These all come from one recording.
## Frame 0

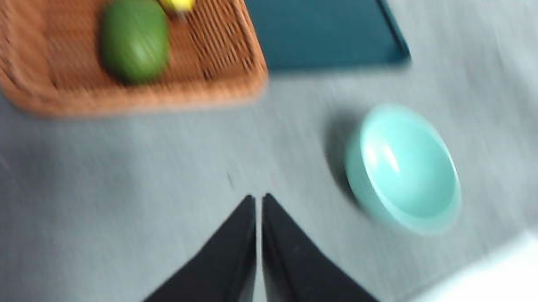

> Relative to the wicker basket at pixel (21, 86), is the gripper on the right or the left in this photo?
right
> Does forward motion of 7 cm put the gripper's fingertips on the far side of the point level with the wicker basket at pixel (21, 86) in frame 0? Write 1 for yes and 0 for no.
0
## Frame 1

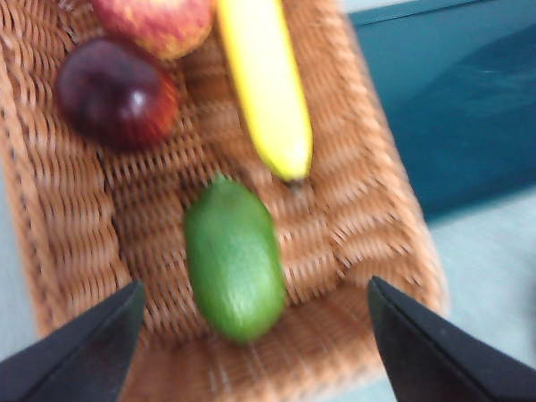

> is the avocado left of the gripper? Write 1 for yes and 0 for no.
1
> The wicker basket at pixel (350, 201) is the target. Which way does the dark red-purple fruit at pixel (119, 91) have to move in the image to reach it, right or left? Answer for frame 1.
right
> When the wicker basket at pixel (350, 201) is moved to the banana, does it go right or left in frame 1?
left
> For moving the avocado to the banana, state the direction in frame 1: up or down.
up
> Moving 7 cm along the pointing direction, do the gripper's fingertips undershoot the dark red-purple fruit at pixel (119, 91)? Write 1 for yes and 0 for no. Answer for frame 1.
1
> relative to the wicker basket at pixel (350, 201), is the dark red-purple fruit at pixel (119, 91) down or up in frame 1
up
